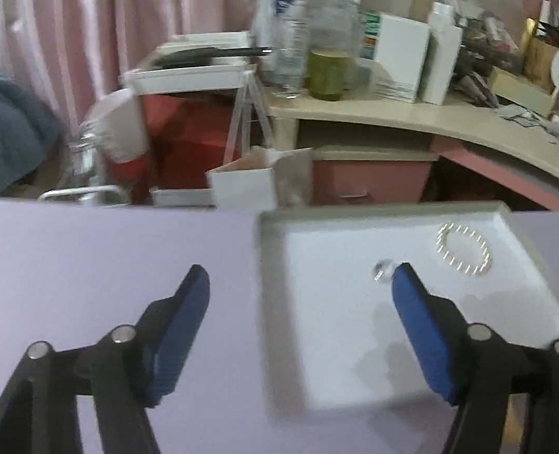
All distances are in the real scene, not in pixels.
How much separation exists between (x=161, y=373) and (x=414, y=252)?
0.935 ft

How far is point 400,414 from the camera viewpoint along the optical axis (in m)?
0.19

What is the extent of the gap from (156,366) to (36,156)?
102.1cm

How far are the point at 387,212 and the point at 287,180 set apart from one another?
12.62 inches

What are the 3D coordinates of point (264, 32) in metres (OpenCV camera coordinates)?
(-0.038, -0.406, 0.582)

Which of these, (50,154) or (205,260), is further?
(50,154)

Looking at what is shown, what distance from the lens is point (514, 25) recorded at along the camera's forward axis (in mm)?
718

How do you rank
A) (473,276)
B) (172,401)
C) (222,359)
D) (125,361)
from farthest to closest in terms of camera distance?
1. (473,276)
2. (222,359)
3. (172,401)
4. (125,361)

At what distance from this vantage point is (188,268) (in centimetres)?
28.4

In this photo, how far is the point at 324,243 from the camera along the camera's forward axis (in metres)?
0.31

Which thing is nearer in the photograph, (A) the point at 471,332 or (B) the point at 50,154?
(A) the point at 471,332

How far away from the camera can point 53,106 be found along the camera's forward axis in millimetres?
797

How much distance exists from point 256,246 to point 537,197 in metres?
0.66

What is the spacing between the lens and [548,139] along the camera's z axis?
1.948 feet

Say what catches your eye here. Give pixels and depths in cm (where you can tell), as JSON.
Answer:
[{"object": "white tray", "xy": [537, 293], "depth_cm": 25.6}, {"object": "pearl bracelet", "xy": [463, 253]}, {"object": "lilac table", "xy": [69, 257], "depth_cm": 27.9}, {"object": "cluttered beige desk", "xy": [407, 111], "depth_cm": 60.6}, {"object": "paper bag", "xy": [261, 179], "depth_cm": 54.4}, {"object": "small silver ring", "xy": [382, 270]}]

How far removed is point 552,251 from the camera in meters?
0.30

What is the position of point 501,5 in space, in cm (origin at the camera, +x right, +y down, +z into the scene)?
(74.5, -72.7, 68.3)

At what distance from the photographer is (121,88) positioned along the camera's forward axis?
2.662ft
